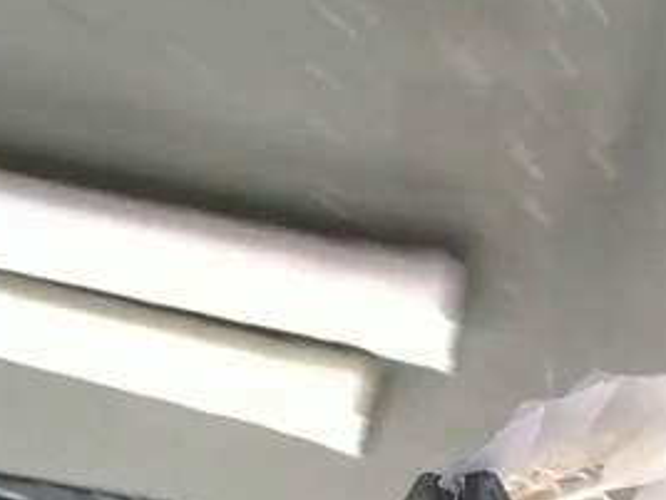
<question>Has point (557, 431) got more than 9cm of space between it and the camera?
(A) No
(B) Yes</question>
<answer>B</answer>
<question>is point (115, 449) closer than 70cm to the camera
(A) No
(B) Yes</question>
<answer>B</answer>
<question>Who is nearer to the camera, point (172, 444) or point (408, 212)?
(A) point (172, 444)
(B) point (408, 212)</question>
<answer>B</answer>
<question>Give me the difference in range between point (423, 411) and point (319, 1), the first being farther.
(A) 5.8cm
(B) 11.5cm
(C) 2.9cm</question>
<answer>A</answer>
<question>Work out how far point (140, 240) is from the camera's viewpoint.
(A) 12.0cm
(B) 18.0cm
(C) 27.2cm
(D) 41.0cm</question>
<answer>C</answer>
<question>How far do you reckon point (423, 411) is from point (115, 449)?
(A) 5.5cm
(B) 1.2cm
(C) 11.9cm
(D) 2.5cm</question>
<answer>C</answer>
